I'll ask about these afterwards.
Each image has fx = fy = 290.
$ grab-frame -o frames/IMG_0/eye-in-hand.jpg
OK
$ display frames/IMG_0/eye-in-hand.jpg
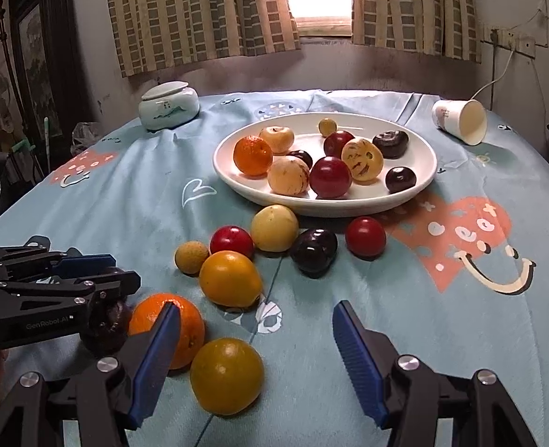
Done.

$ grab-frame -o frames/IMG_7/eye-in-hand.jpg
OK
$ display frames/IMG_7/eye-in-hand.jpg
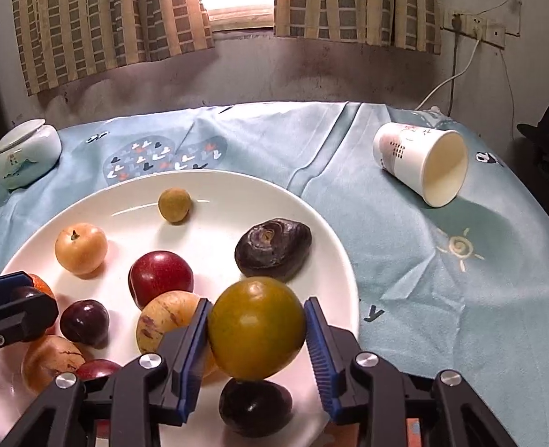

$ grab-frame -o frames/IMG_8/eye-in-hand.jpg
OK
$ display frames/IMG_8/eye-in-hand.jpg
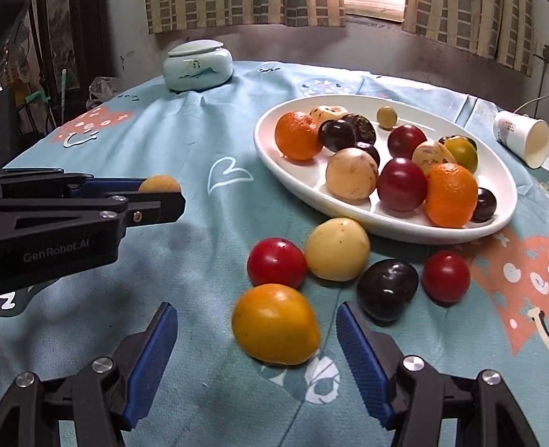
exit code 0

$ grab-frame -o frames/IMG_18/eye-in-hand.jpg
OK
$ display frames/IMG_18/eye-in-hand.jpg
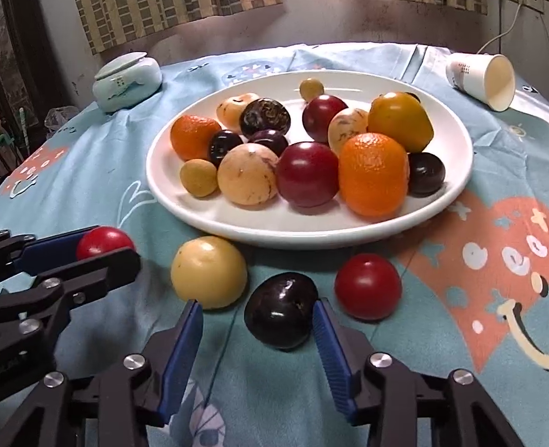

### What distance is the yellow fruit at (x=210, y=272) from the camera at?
128 mm.

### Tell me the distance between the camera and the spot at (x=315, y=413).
101 mm.

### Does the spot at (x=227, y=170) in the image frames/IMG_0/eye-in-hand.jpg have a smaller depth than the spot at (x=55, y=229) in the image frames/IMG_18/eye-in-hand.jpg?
No.

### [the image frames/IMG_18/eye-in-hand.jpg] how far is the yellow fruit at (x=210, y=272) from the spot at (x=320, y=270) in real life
57 mm.

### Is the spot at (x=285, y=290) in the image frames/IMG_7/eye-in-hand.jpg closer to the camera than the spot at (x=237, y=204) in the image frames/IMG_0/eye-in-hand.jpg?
Yes.

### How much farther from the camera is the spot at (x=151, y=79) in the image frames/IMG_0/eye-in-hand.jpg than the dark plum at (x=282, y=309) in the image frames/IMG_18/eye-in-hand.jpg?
1098 mm.

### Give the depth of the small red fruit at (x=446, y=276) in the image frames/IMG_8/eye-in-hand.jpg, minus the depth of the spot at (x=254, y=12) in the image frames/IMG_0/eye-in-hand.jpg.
-694 mm.

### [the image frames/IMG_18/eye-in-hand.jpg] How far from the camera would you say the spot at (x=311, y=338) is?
126 mm.

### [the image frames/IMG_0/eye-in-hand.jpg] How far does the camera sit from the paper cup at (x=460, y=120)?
348 mm.

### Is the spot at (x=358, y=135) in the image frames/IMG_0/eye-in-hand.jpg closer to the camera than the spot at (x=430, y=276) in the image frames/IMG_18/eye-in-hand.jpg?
No.

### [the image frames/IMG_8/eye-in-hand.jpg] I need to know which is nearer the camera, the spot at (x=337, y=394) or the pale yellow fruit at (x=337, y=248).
The spot at (x=337, y=394).

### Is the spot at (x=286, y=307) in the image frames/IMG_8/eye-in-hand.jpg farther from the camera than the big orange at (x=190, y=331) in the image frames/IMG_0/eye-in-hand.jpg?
No.

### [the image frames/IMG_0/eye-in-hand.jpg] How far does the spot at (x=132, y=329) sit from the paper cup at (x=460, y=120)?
470 mm.

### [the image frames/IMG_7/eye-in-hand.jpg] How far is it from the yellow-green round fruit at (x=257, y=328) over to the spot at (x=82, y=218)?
209 mm.

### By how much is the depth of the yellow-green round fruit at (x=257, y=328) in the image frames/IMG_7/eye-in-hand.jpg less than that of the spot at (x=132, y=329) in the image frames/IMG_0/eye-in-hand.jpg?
51 mm.

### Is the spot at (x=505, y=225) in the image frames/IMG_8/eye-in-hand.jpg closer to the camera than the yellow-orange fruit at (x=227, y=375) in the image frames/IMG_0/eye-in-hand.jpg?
No.

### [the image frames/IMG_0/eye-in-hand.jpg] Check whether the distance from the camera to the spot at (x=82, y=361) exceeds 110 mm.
Yes.

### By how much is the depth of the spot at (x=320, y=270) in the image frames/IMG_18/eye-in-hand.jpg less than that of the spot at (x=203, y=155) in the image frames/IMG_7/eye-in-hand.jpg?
182 mm.

